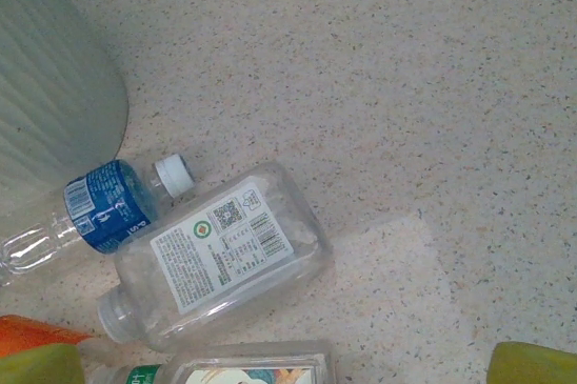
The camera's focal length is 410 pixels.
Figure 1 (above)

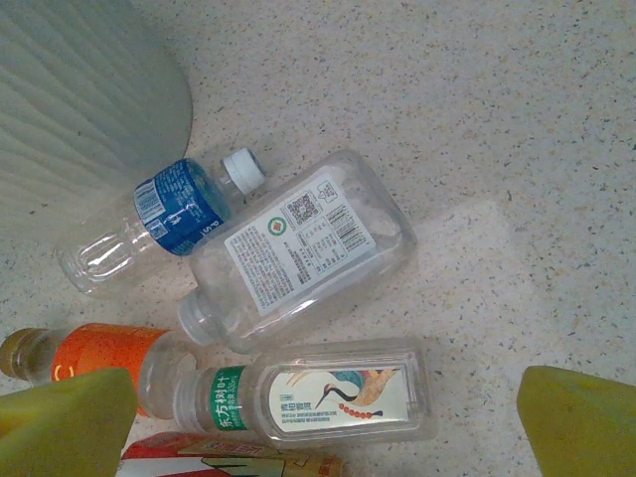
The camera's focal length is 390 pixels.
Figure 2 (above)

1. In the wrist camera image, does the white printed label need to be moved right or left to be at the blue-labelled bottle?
Left.
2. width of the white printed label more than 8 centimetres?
No.
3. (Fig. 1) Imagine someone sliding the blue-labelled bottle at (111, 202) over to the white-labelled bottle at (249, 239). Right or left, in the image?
Right.
